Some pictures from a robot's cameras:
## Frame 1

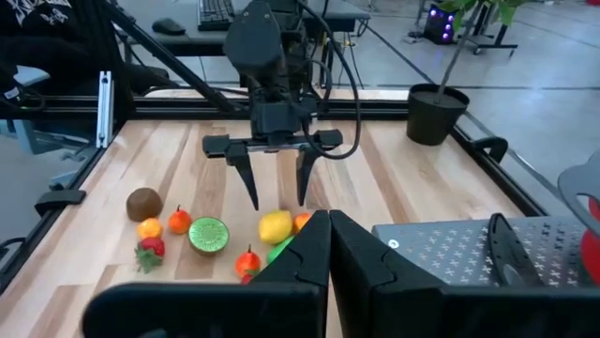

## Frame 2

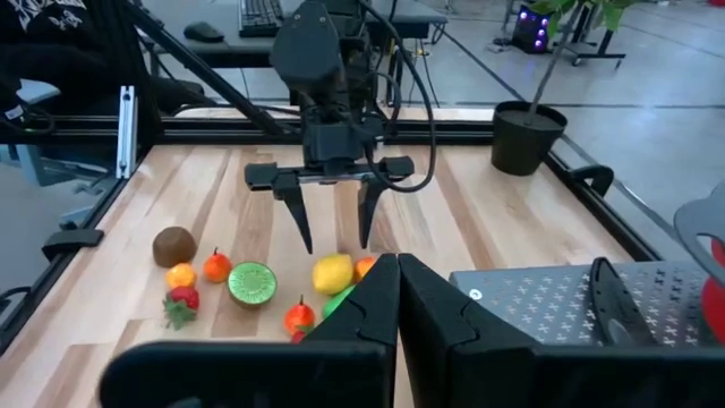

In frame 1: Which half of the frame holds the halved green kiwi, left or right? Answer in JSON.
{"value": "left"}
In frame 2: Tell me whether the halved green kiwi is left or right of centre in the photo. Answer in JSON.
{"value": "left"}
